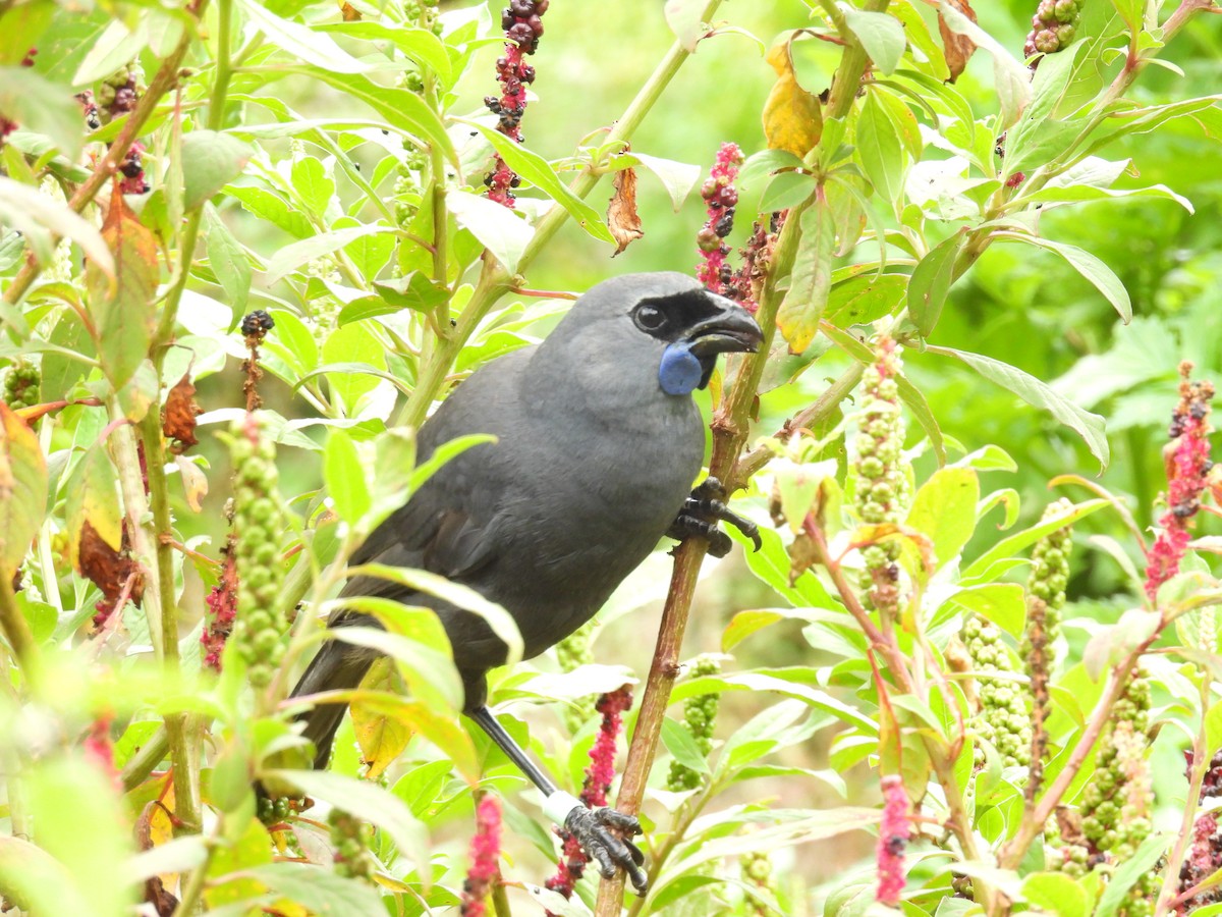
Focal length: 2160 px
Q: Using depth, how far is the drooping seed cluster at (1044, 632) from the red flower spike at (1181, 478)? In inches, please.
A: 3.9 inches.
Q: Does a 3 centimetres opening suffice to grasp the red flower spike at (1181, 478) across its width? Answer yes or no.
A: Yes.
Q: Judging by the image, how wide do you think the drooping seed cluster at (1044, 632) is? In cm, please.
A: 1.6 centimetres.
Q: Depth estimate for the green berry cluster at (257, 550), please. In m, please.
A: 0.892 metres.
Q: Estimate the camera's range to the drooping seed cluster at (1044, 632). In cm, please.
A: 99.4 centimetres.
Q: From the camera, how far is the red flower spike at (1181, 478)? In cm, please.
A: 100.9 centimetres.
